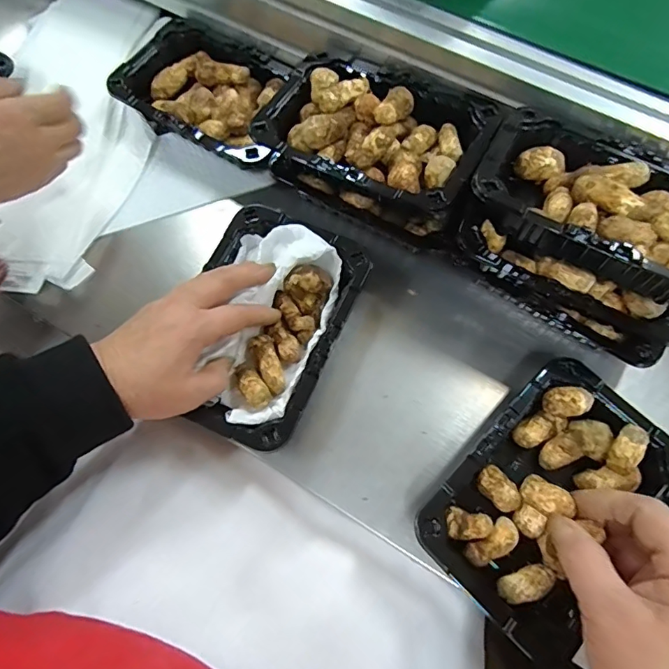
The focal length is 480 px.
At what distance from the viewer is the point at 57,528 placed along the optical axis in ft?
1.188

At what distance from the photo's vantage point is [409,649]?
1.159 feet

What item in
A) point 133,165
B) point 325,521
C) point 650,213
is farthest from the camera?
point 133,165

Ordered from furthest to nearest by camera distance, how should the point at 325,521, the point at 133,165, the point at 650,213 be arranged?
the point at 133,165
the point at 325,521
the point at 650,213

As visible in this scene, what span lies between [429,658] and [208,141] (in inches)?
19.78

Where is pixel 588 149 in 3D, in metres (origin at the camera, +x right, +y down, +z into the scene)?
(0.199, -0.145, 0.377)

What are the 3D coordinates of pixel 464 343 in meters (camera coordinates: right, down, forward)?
(0.116, 0.008, 0.425)

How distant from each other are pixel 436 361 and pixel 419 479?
0.102 m

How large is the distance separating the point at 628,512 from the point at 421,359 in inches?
7.50

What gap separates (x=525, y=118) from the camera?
0.379 m

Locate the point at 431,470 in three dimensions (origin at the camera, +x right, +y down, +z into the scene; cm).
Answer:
(7.8, 10.9, 37.9)

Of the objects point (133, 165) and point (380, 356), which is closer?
point (380, 356)

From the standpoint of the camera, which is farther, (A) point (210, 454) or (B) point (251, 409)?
(A) point (210, 454)

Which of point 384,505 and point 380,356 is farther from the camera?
point 380,356

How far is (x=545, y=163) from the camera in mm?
377

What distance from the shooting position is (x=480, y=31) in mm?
402

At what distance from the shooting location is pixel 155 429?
40.6 centimetres

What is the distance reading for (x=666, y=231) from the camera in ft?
1.093

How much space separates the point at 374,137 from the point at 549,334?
9.07 inches

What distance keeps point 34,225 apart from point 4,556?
27.1 cm

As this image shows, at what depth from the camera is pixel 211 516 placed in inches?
15.03

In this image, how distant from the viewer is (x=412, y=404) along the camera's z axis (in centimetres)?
40.1

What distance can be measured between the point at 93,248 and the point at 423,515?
1.204 feet
